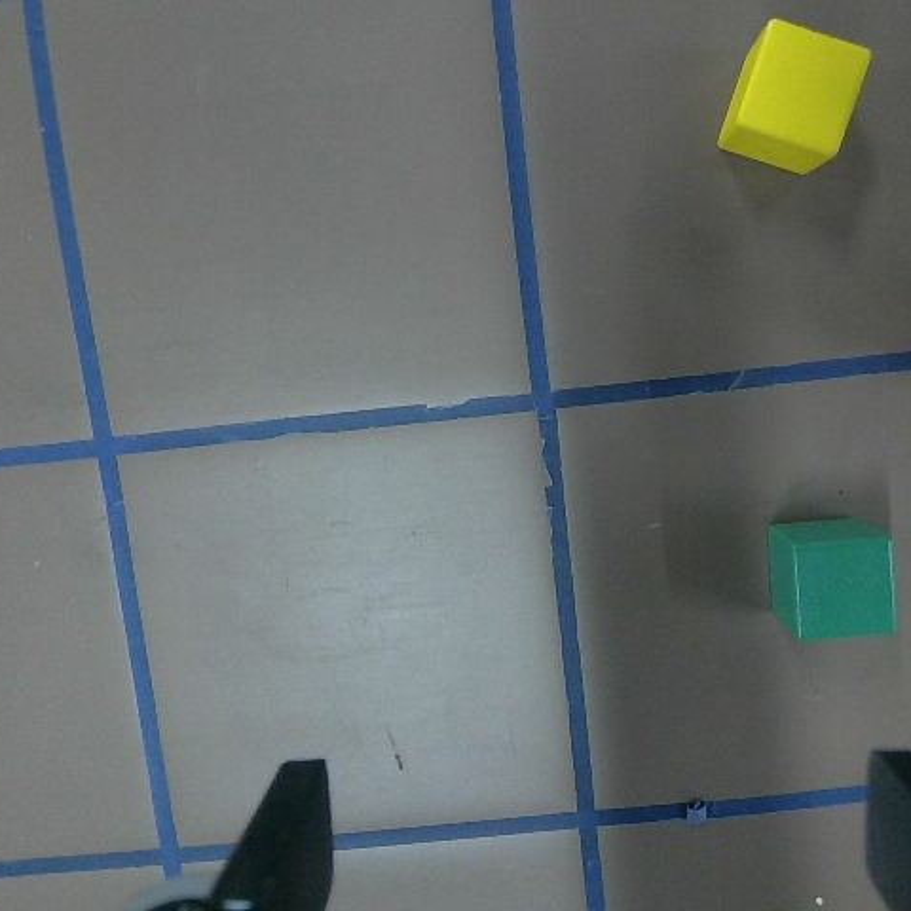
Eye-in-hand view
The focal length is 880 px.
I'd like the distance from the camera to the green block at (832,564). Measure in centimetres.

I'd say 42.2 centimetres.

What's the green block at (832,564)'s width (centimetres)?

Roughly 6.0 centimetres.

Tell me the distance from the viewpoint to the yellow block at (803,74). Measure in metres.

About 0.398 metres from the camera.

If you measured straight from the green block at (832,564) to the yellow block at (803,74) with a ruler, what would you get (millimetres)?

They're about 227 millimetres apart.

